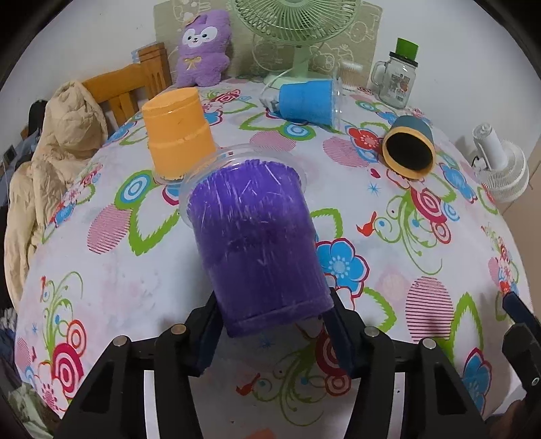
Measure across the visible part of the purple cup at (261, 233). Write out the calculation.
Real size ≈ 5.3 cm
Endpoints: (199, 251), (312, 220)
Size in pixels = √((312 - 199)² + (251 - 220)²) = 117 px
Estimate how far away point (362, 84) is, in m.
0.429
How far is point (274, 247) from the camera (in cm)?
8.0
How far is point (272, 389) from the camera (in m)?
0.096
